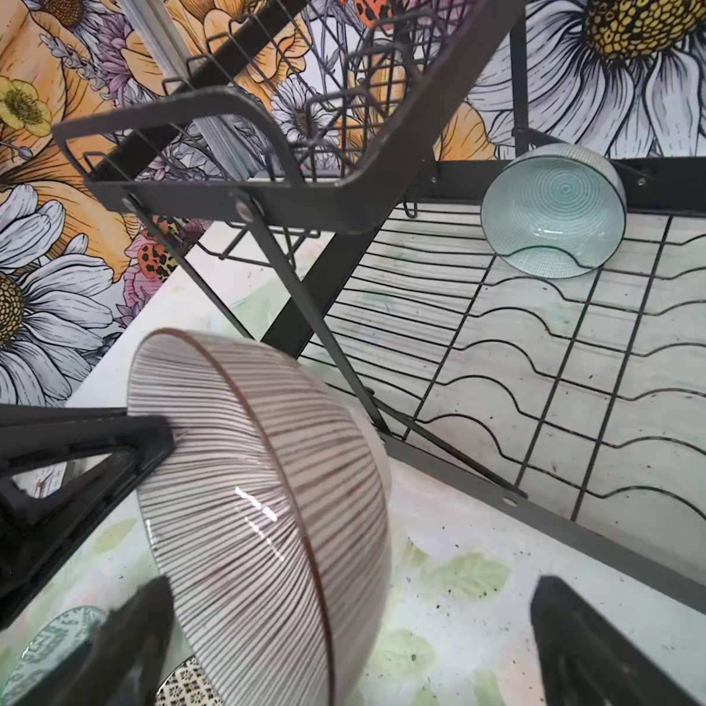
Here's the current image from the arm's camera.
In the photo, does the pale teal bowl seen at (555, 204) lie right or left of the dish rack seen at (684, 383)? left
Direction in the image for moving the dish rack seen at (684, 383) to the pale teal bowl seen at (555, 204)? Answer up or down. up
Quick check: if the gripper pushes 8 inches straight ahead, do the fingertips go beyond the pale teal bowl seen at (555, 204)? no
